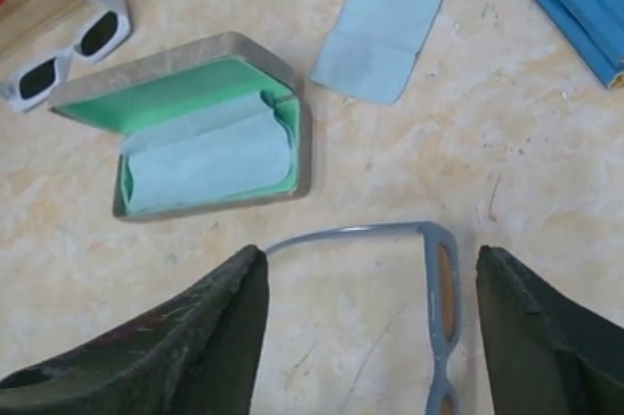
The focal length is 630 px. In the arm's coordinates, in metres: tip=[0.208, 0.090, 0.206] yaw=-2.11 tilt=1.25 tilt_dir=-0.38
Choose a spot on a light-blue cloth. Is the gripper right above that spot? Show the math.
Light-blue cloth: pixel (375, 42)
Spot straight below the gripper: (550, 329)
Gap right in the image ~ -0.096 m
Gap up in the image ~ 0.186 m
Image right, in the arm's axes = (cos(yaw), sin(yaw)) = (cos(-2.11), sin(-2.11)) = (-0.513, -0.858)
Image up, in the arm's axes = (-sin(yaw), cos(yaw)) = (0.858, -0.513)
Move = gap right * image right + gap up * image up = -0.096 * (-0.513, -0.858) + 0.186 * (0.858, -0.513) = (0.209, -0.013) m
Target = tip + move = (0.208, 0.090) + (0.209, -0.013) = (0.417, 0.077) m
Length of the move = sqrt(0.209**2 + (-0.013)**2) = 0.209 m
Lined up (within 0.02 m)? 0.209 >= 0.02, so no
